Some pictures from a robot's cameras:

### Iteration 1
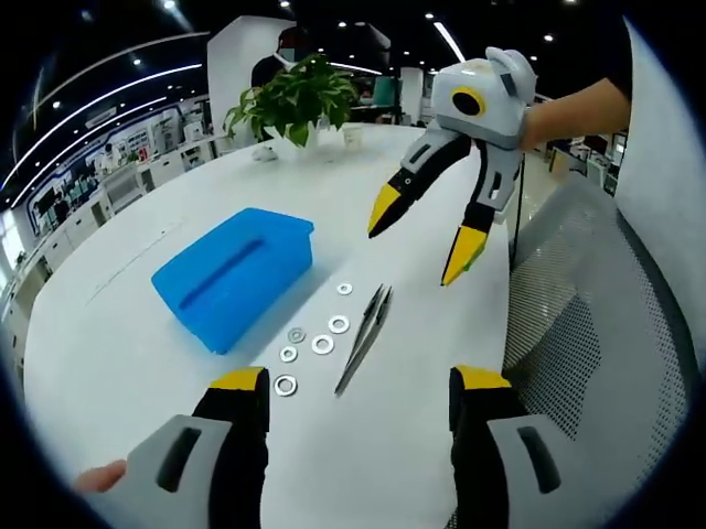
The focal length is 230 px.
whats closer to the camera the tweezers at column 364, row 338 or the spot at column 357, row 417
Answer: That's the spot at column 357, row 417.
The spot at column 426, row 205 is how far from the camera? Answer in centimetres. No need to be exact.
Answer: The camera is 40 cm from the spot at column 426, row 205.
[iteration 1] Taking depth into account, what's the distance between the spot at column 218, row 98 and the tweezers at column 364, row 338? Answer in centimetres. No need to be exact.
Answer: Close to 389 cm.
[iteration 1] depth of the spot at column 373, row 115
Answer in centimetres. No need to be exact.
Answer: Its depth is about 165 cm.

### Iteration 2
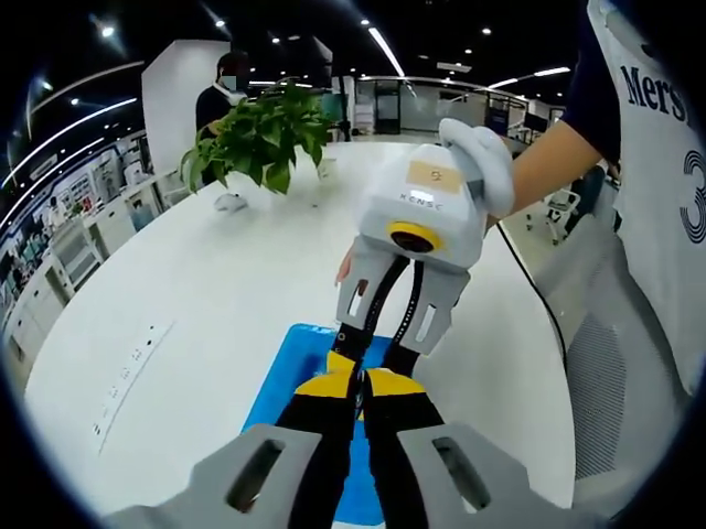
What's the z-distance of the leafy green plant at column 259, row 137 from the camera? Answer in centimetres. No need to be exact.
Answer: That's 40 cm.
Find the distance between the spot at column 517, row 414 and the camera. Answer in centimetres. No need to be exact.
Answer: 17 cm or so.
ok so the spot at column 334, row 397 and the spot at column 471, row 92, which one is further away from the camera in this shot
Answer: It would be the spot at column 471, row 92.
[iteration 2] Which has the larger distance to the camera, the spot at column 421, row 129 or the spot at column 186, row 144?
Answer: I'd go with the spot at column 421, row 129.
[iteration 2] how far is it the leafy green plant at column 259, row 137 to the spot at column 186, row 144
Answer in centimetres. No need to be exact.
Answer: Roughly 277 cm in a straight line.
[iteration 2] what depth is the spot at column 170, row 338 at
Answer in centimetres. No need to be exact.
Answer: Around 25 cm.
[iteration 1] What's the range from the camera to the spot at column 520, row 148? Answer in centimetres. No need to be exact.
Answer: 14 cm or so.
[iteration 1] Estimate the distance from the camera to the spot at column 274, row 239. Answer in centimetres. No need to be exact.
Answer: Roughly 29 cm from the viewpoint.
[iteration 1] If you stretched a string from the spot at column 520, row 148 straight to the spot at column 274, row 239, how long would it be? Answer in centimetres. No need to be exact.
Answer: About 30 cm apart.
